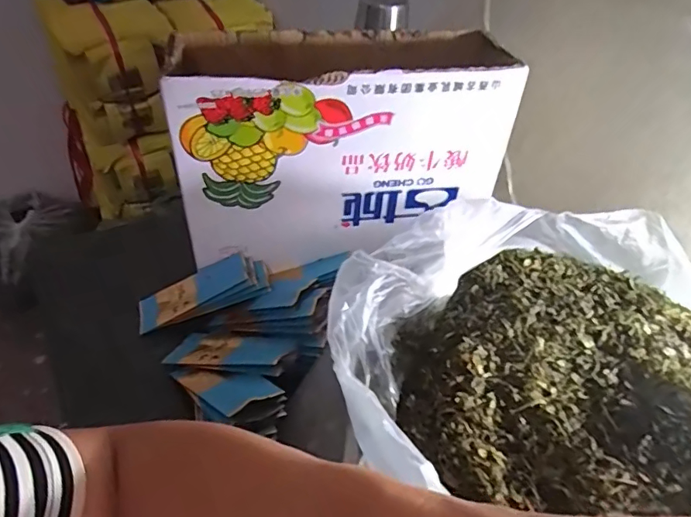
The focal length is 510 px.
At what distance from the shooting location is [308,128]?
19.53 inches

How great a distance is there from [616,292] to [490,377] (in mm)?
166

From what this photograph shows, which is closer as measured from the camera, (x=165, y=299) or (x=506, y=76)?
(x=506, y=76)

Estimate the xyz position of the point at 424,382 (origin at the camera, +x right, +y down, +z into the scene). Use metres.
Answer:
(0.054, 0.085, 0.347)

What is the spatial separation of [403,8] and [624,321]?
393mm

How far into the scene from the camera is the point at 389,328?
0.38 meters

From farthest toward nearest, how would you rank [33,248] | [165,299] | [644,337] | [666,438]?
[33,248], [165,299], [644,337], [666,438]

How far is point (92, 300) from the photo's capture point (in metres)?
1.54

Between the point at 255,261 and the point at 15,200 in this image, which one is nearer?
the point at 255,261

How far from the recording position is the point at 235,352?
1.675ft

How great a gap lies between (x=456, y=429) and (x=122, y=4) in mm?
1384

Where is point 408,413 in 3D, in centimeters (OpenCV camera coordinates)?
(4.2, 10.4, 33.9)

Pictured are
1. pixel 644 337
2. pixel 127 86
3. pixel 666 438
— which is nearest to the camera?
pixel 666 438

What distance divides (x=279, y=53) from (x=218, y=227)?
8.09 inches

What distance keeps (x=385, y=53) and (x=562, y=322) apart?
0.36m

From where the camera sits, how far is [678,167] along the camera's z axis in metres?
0.53

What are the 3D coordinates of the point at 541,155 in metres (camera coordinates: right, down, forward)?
(0.259, -0.136, 0.670)

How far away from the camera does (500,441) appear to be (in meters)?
0.33

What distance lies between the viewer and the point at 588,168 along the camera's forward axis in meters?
0.62

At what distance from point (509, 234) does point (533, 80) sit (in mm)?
327

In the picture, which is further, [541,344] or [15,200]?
[15,200]

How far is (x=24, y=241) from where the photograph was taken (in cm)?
147.1

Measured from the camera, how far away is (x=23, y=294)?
151.3cm
